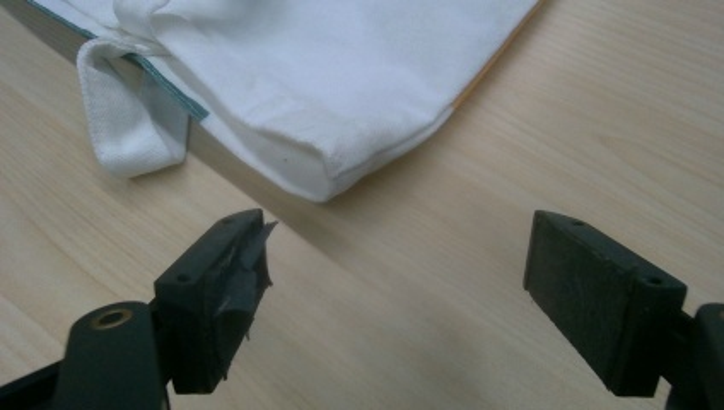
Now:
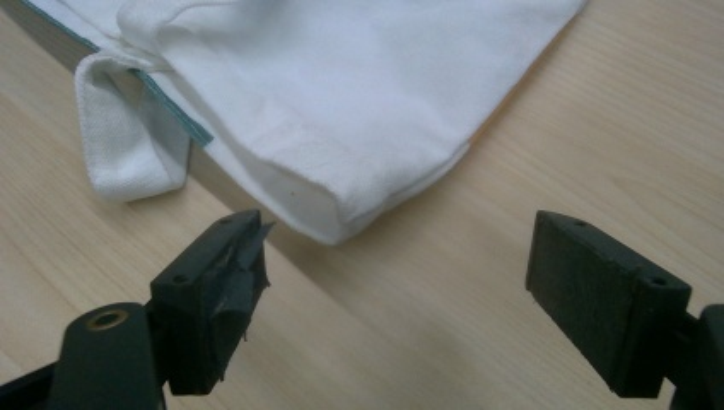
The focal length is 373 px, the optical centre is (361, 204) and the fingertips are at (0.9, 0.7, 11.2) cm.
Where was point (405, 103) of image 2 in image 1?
[389, 73]
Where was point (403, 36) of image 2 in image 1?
[385, 12]
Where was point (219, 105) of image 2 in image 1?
[213, 82]
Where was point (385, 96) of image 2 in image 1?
[369, 68]
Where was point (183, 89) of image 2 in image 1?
[179, 71]
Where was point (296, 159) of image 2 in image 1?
[285, 125]
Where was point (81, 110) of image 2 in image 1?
[84, 91]
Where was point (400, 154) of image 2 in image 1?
[384, 117]
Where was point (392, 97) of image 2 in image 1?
[377, 69]
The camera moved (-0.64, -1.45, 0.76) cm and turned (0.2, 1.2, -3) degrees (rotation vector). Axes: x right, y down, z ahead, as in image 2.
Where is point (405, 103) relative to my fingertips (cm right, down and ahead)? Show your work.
Match in image 1: (389, 73)
Lens distortion: small
Without the rotation = (389, 73) rotated by (-0.2, -1.2, 3) degrees = (388, 76)
Parallax in y = 76 − 103 = -27 px
Pixels from centre = 76 − 204 = -128 px
Depth = (focal length × move down − pixels from centre × move ahead) ÷ parallax = (373 × (-1.45) − (-128) × 0.76) ÷ (-27) = (-540.85 − (-97.28)) ÷ (-27) = -443.57 ÷ (-27) = 16.4 cm
Right of the camera = (x − centre x) × depth ÷ focal length = (405 − 361) × 16.4 ÷ 373 = 1.9 cm
Down from the camera = (y − centre y) × depth ÷ focal length = (103 − 204) × 16.4 ÷ 373 = -4.4 cm
Offset = (right, down, depth) − fingertips = (1.9, -4.4, 16.4) − (0.9, 0.7, 11.2) = (1.0, -5.1, 5.2) cm
If I closed now, would that point be between the fingertips? no
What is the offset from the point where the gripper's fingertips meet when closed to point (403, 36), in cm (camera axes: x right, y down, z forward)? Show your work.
Match in image 1: (385, 12)
Lens distortion: small
Without the rotation = (385, 12) rotated by (-0.2, -1.2, 3) degrees = (387, 15)
Parallax in y = 15 − 36 = -21 px
Pixels from centre = 15 − 204 = -189 px
Depth = (focal length × move down − pixels from centre × move ahead) ÷ parallax = (373 × (-1.45) − (-189) × 0.76) ÷ (-21) = (-540.85 − (-143.64)) ÷ (-21) = -397.21 ÷ (-21) = 18.9 cm
Right of the camera = (x − centre x) × depth ÷ focal length = (403 − 361) × 18.9 ÷ 373 = 2.1 cm
Down from the camera = (y − centre y) × depth ÷ focal length = (36 − 204) × 18.9 ÷ 373 = -8.5 cm
Offset = (right, down, depth) − fingertips = (2.1, -8.5, 18.9) − (0.9, 0.7, 11.2) = (1.2, -9.2, 7.7) cm
If I closed now, would that point be between the fingertips? no
